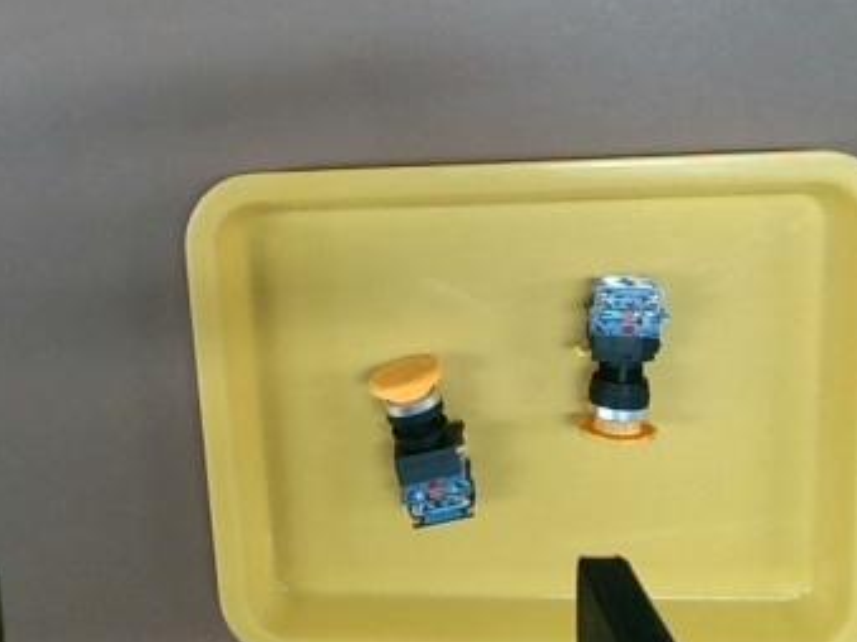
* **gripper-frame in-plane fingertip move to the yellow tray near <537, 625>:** Right 4 inches, down 8 inches.
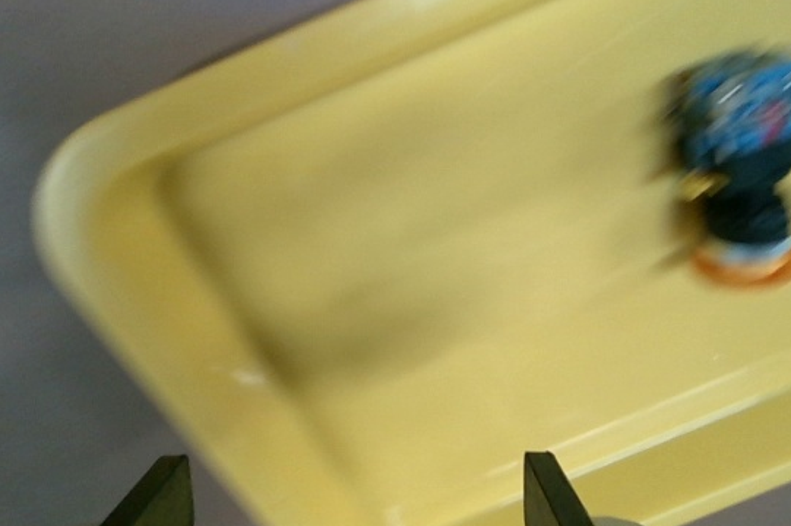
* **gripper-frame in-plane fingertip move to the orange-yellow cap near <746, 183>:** Right 5 inches, up 3 inches.
